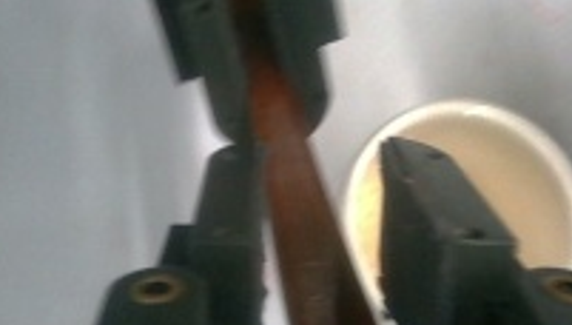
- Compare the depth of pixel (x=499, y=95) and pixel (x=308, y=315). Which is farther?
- pixel (x=499, y=95)
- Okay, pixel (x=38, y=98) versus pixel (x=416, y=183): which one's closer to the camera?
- pixel (x=416, y=183)
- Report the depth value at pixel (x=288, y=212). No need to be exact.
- 96 mm
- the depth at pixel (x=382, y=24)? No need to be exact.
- 244 mm
